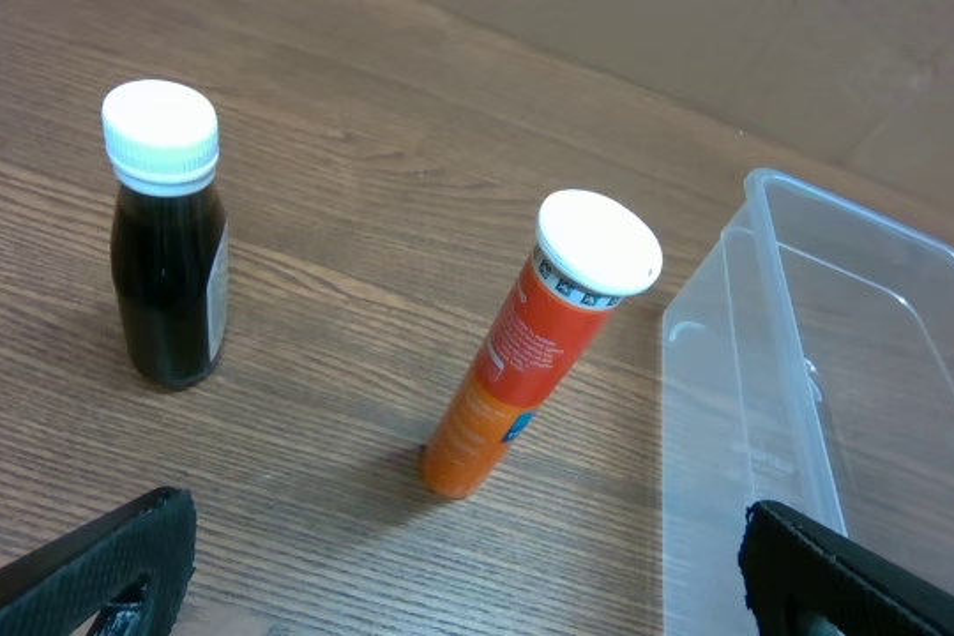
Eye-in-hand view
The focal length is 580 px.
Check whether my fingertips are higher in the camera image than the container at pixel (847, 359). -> no
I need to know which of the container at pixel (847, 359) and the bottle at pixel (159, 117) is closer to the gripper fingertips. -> bottle
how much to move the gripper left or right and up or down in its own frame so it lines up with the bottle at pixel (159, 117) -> left: 8.5 cm; up: 5.3 cm
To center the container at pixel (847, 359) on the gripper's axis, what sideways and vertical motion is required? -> right: 23.9 cm; down: 10.7 cm
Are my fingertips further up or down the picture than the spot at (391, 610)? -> up
